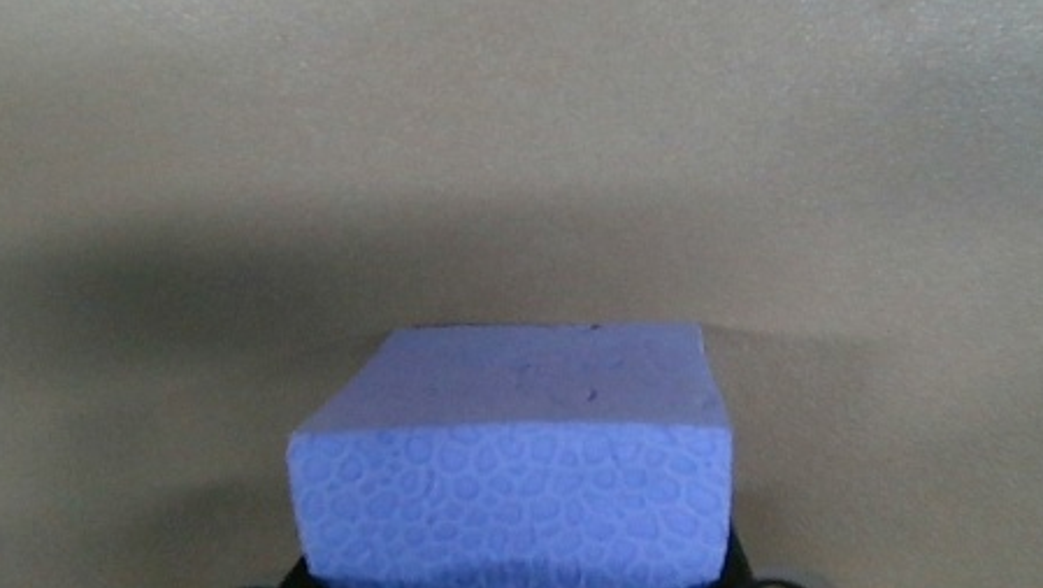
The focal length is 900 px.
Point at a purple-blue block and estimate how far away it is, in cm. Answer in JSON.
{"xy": [509, 493], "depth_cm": 12.1}
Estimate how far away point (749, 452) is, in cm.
17.3
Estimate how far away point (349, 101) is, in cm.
17.3
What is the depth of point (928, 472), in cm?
17.0
